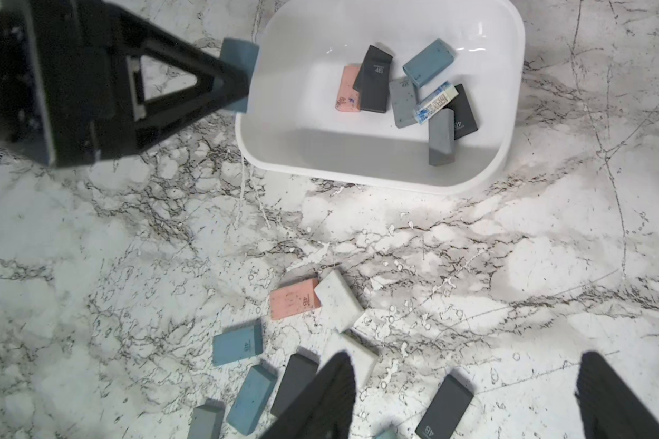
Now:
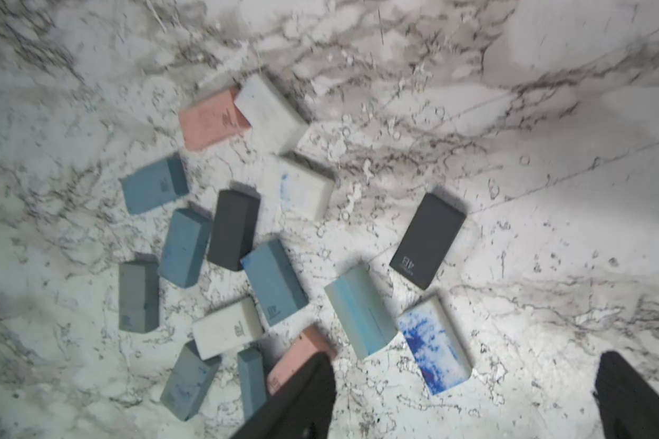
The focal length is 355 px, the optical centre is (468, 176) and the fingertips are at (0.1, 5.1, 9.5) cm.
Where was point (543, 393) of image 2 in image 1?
out of view
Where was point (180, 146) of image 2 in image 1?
[263, 313]
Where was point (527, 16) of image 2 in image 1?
[520, 256]
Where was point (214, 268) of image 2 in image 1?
[271, 419]
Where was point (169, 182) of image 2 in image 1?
[252, 344]
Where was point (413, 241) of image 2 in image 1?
[434, 414]
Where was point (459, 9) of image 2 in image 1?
[476, 245]
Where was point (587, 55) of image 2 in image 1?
[558, 288]
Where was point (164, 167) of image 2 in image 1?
[250, 332]
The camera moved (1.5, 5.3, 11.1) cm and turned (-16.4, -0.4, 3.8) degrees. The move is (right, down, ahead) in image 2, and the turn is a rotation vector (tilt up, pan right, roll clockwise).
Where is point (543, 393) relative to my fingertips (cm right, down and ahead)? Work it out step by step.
Same point in image 1: out of view, so can't triangulate
Estimated depth ≈ 19.1 cm
Right of the camera ≈ 4.1 cm
Down from the camera ≈ 10.9 cm
From the fingertips = (right, down, depth) - fingertips = (4.1, 10.9, 19.1) - (0.1, 5.1, 9.5) = (4.0, 5.8, 9.6) cm
Is that point where the fingertips would close? no
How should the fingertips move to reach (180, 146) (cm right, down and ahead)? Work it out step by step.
Same point in image 1: (263, 313)
Lens distortion: small
With the camera's turn undone = (263, 313) rotated by (16.4, 0.4, -3.8) degrees = (286, 217)
Shift in x = 286 - 180 = 106 px
Pixels from centre = 286 - 468 = -182 px
Depth = (focal length · move right - pixels from centre · move ahead) / shift = (355 · 1.5 - (-182) · 11.1) / 106 = (532.5 - (-2020.2)) / 106 = 2552.7 / 106 = 24.1 cm
Right of the camera = (x - centre x) · depth / focal length = (180 - 468) · 24.1 / 355 = -19.6 cm
Down from the camera = (y - centre y) · depth / focal length = (146 - 176) · 24.1 / 355 = -2.0 cm
From the fingertips = (right, down, depth) - fingertips = (-19.6, -2.0, 24.1) - (0.1, 5.1, 9.5) = (-19.7, -7.1, 14.6) cm
Is that point where the fingertips would close? no
